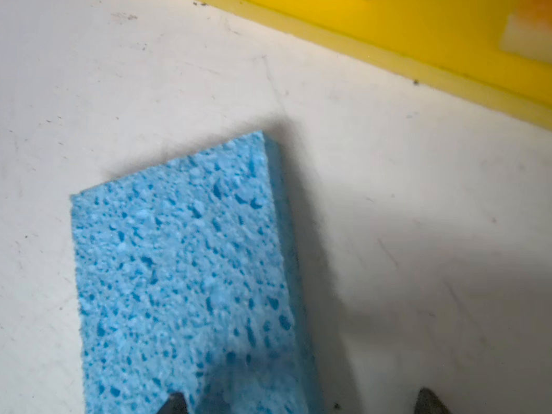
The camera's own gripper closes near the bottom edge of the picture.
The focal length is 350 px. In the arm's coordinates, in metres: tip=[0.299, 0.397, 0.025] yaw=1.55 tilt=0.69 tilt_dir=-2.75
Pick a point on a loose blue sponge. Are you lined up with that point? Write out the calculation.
Loose blue sponge: at (182, 289)
Where the gripper would land if lowered vertically: (297, 407)
Gap right in the picture ≈ -0.037 m
Gap up in the picture ≈ 0.029 m
Picture right, in the arm's axes = (cos(yaw), sin(yaw)) = (cos(1.55), sin(1.55)) = (0.021, 1.000)
Picture up, in the arm's axes = (-sin(yaw), cos(yaw)) = (-1.000, 0.021)
Move = gap right * picture right + gap up * picture up = -0.037 * (0.021, 1.000) + 0.029 * (-1.000, 0.021) = (-0.030, -0.036) m
Target = tip + move = (0.299, 0.397) + (-0.030, -0.036) = (0.269, 0.361) m
Length of the move = sqrt((-0.030)^2 + (-0.036)^2) = 0.047 m
Lined up (within 0.02 m)? 0.047 >= 0.02, so no
